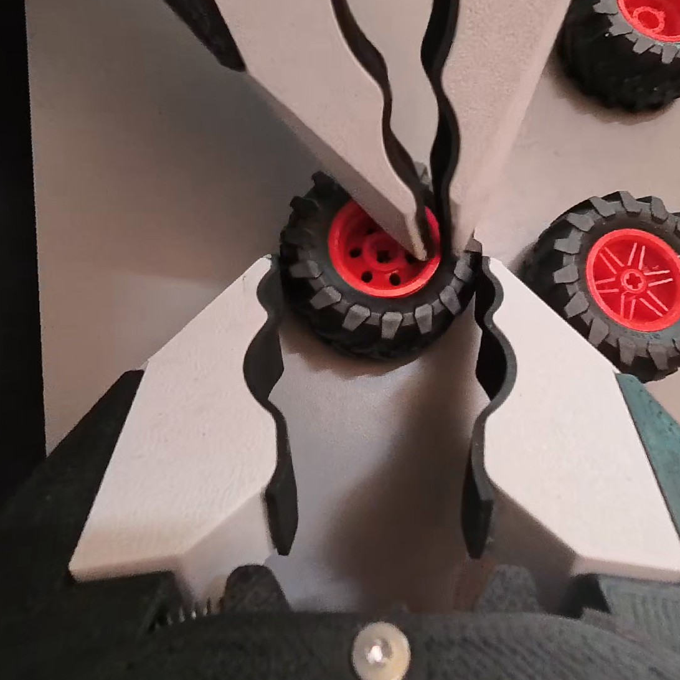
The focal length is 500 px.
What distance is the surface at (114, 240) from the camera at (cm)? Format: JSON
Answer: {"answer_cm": 15.6}
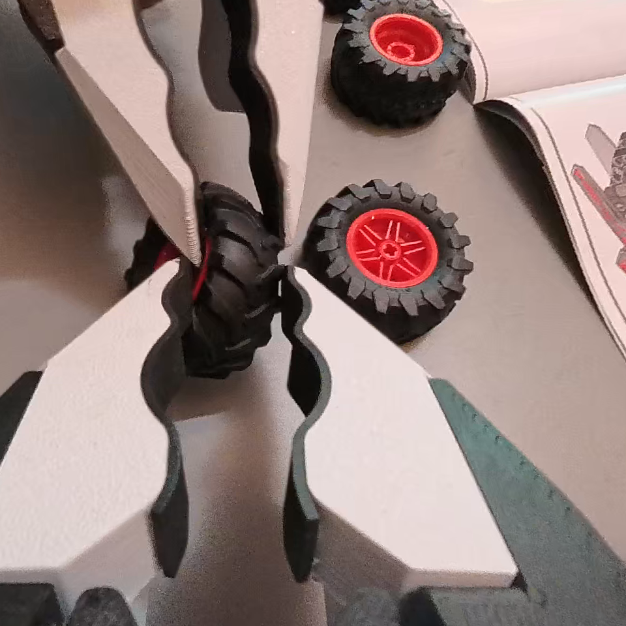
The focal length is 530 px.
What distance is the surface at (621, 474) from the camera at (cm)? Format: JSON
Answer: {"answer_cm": 18.9}
